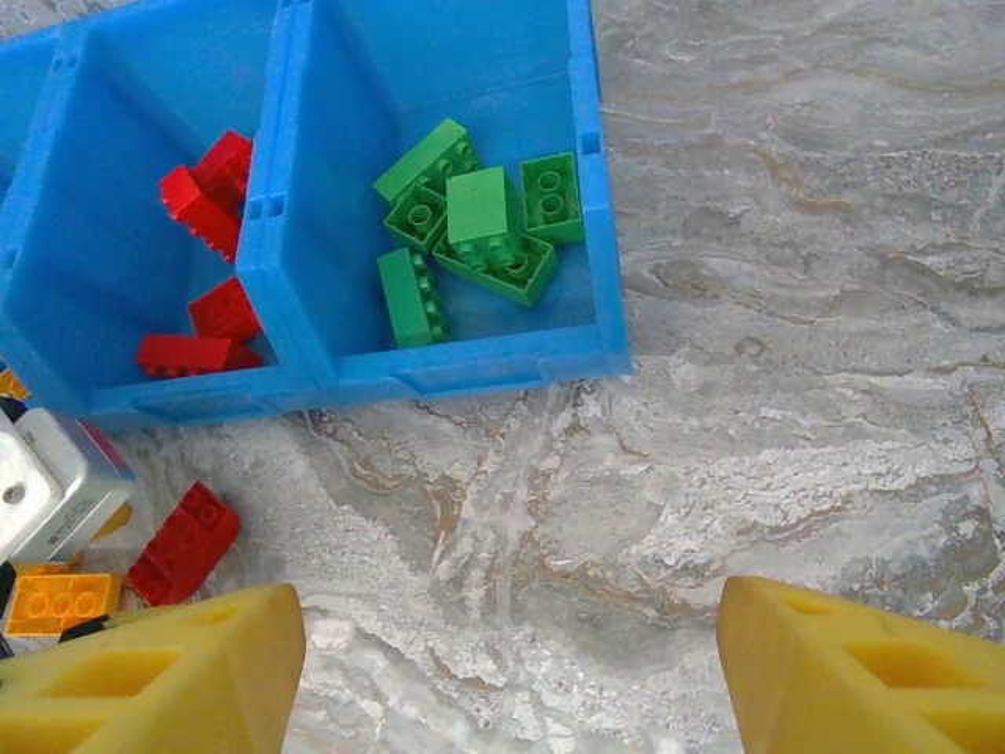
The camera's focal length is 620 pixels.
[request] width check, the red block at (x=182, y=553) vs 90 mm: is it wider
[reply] no
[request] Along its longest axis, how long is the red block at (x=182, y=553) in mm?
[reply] 64
